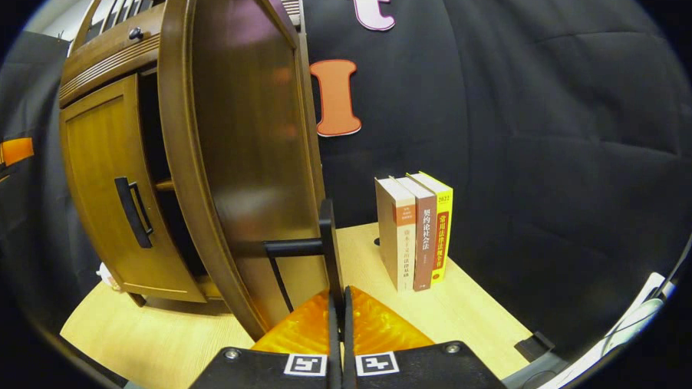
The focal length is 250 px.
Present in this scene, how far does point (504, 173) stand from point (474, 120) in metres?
0.28

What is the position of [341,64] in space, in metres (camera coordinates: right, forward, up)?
(-0.011, 0.750, 0.519)

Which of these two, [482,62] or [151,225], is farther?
[482,62]

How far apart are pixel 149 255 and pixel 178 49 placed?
47.5 centimetres

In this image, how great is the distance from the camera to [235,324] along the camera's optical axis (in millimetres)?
445

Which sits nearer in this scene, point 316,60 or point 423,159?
point 316,60

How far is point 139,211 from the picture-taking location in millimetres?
314

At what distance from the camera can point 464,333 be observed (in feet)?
1.20

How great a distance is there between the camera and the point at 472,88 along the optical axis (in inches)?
33.02

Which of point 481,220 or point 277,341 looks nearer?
point 277,341

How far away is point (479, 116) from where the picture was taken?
856mm

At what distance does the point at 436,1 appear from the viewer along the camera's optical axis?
718mm

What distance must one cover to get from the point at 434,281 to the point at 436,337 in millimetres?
184

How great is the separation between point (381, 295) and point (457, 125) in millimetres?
798

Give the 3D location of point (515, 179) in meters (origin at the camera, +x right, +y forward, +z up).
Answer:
(0.656, 0.779, 0.049)

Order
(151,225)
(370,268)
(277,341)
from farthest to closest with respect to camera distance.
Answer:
(370,268) → (151,225) → (277,341)

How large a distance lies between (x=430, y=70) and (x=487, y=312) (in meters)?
0.95

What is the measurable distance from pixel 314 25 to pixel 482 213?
1108 mm

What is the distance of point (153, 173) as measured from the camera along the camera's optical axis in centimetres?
32.2

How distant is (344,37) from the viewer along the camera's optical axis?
72.9 cm

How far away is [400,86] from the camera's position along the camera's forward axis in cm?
83.0

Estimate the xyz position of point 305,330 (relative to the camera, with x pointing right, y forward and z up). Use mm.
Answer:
(-17, 93, -69)

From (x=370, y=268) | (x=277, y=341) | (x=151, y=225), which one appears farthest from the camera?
(x=370, y=268)
